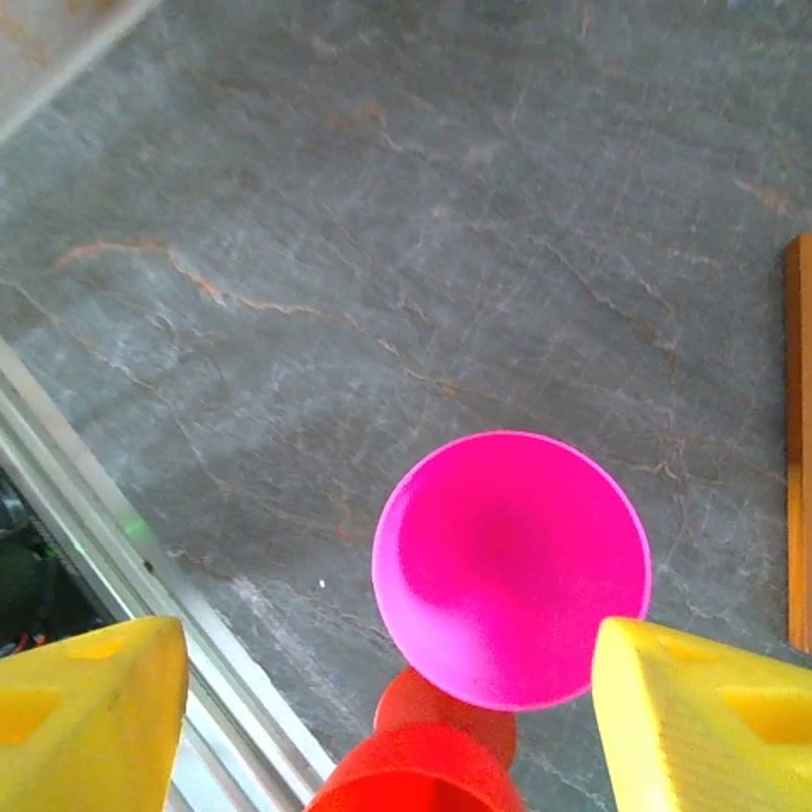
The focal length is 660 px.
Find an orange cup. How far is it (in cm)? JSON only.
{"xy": [406, 702], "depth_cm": 33.3}
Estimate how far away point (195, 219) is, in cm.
41.8
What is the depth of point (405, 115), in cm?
40.7
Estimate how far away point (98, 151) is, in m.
0.44
